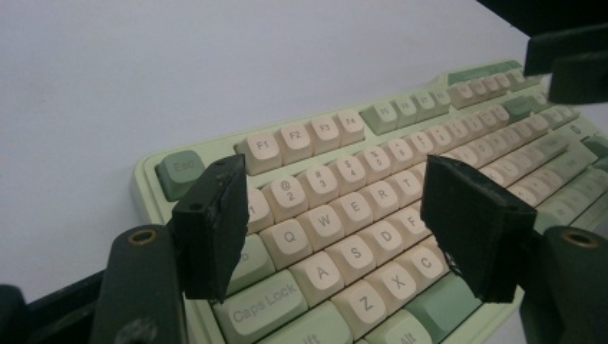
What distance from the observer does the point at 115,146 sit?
0.574ft

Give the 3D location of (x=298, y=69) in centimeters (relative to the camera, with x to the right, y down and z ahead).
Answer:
(-0.4, -8.8, 26.6)

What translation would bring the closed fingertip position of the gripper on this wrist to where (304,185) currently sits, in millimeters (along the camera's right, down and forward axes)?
(-10, 4, 36)

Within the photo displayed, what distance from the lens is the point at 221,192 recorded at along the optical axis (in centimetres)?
7.7

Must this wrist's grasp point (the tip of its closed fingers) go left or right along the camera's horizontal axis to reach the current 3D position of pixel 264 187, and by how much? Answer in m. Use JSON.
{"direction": "left", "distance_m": 0.028}

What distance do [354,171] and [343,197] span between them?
16 mm

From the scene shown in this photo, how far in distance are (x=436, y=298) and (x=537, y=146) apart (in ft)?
0.532

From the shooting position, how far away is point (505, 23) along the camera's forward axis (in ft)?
1.552

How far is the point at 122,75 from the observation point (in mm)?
210

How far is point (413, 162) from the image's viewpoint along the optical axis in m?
0.183

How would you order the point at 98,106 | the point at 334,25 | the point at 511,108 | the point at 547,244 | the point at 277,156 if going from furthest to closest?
the point at 334,25, the point at 511,108, the point at 98,106, the point at 277,156, the point at 547,244

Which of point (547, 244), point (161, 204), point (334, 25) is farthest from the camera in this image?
point (334, 25)

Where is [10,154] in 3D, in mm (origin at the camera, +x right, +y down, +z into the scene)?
(-149, -9, 157)

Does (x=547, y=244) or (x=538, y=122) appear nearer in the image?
(x=547, y=244)

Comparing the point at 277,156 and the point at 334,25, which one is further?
the point at 334,25

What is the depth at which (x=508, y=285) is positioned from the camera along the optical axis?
71mm

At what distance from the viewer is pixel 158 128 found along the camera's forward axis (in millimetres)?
191

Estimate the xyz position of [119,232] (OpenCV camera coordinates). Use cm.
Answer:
(-8.8, 2.9, 14.7)

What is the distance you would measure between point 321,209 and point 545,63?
164mm

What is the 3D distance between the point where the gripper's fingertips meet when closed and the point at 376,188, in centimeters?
5.6

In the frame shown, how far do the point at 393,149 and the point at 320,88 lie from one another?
106 mm

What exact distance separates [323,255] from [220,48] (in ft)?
0.664

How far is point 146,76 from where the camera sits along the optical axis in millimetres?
216

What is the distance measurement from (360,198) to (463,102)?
13.7 centimetres

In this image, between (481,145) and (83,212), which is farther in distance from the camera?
(481,145)

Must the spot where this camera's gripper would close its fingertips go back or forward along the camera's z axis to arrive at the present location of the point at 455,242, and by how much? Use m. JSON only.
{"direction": "back", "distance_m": 0.027}

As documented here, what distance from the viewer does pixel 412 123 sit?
207 mm
